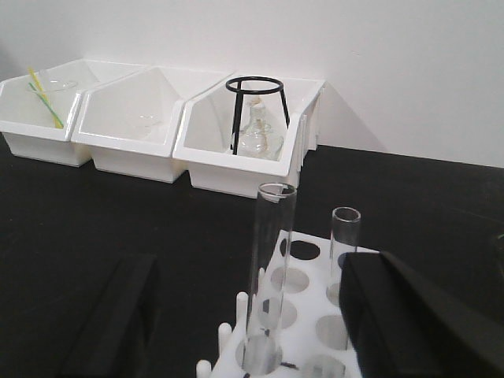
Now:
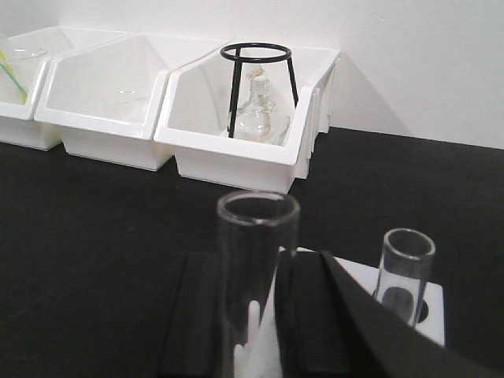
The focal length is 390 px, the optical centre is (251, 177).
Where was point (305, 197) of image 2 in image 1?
[296, 202]
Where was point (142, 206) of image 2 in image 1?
[163, 211]
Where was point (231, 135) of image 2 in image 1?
[234, 153]
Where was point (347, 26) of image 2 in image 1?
[330, 61]
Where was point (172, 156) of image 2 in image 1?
[186, 170]
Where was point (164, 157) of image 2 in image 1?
[178, 171]
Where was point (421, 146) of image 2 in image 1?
[394, 161]
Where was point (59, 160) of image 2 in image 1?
[90, 175]
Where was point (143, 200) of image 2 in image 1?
[164, 206]
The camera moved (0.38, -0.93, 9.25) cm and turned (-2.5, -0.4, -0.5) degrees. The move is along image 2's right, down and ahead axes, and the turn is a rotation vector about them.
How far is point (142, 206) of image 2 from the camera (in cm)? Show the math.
Same point in image 1: (163, 211)
Lens distortion: small
Without the rotation = (163, 211) rotated by (2.5, 0.4, 0.5) degrees = (166, 193)
Parallax in x = 166 - 142 = 24 px
Pixels from centre = 166 - 251 = -85 px
Depth = (focal length * move right - pixels from centre * move ahead) / parallax = (390 * 0.38 - (-85) * 9.25) / 24 = (148.2 - (-786.25)) / 24 = 934.45 / 24 = 38.9 cm
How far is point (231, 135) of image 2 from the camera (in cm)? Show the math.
Same point in image 1: (234, 153)
Lens distortion: small
Without the rotation = (234, 153) rotated by (2.5, 0.4, 0.5) degrees = (237, 136)
Parallax in x = 237 - 231 = 6 px, too small to triangulate
Depth by eye: about 44.2 cm
